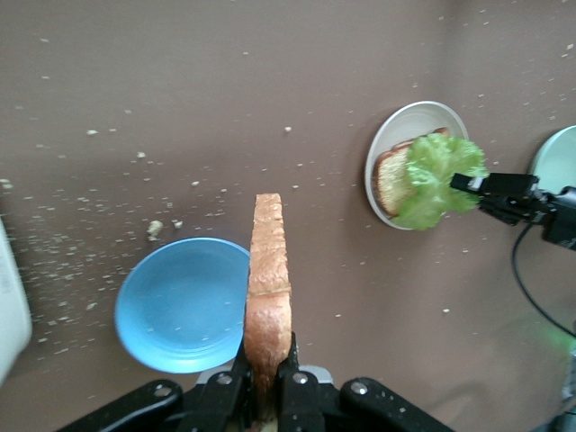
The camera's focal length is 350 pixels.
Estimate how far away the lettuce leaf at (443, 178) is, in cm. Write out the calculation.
Real size ≈ 13.8 cm
Opposite edges: (434, 225), (453, 137)
Size in pixels = √((453 - 434)² + (225 - 137)²) = 90 px
Depth = focal length · real size / size in pixels = 350 · 13.8 / 90 = 53.7 cm
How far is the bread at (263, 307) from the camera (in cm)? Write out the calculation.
Real size ≈ 1.6 cm
Opposite edges: (246, 307), (290, 307)
Size in pixels = 290 - 246 = 44 px
Depth = focal length · real size / size in pixels = 350 · 1.6 / 44 = 12.7 cm
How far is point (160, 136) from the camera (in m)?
0.410
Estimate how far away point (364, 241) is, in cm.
56.7
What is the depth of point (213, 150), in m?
0.438
